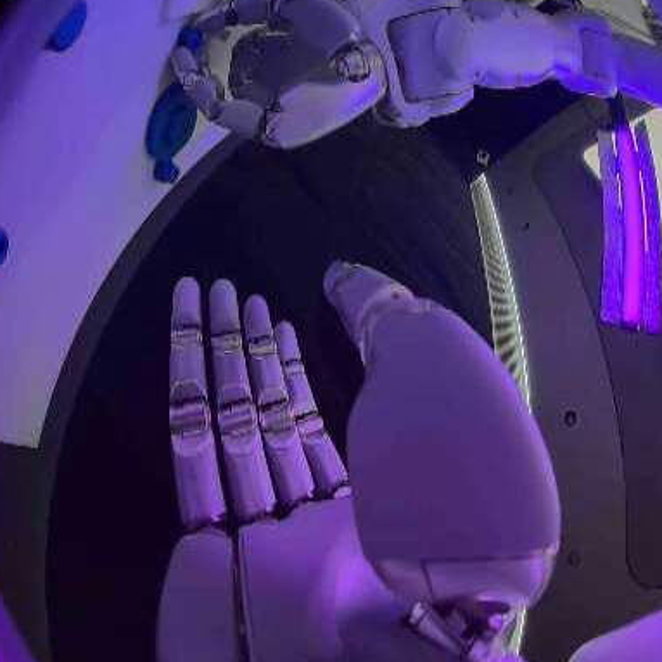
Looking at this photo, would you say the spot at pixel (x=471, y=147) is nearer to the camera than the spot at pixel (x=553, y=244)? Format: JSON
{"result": false}
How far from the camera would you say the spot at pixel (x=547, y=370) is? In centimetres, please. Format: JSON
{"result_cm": 110}
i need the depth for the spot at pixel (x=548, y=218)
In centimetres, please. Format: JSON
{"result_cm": 128}
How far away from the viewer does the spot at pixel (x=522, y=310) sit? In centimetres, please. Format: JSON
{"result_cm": 140}
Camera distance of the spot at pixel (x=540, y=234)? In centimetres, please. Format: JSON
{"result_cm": 134}
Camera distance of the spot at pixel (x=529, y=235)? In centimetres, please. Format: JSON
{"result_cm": 144}
